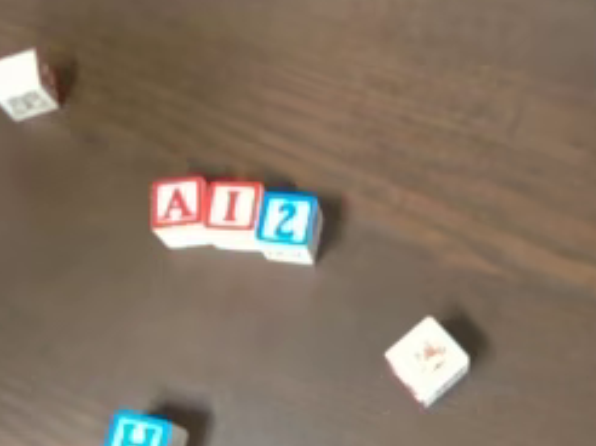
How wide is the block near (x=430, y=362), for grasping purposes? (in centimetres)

~3.3 centimetres

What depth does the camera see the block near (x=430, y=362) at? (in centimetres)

~38.8 centimetres

